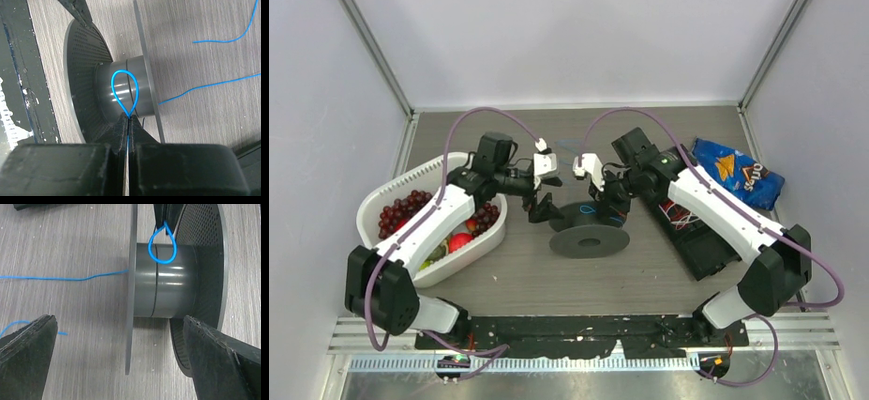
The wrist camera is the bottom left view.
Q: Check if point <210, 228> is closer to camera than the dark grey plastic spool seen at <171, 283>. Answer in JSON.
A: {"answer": true}
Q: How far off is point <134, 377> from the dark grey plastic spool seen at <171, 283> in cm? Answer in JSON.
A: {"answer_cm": 16.5}
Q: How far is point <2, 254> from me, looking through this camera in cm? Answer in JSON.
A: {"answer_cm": 36.3}
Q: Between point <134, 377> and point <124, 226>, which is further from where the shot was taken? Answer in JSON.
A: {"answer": "point <124, 226>"}
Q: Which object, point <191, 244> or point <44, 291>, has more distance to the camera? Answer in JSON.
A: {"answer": "point <44, 291>"}
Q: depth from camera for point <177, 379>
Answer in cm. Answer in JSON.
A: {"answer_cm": 32.7}
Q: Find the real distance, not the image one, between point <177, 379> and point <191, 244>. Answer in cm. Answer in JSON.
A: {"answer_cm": 18.9}
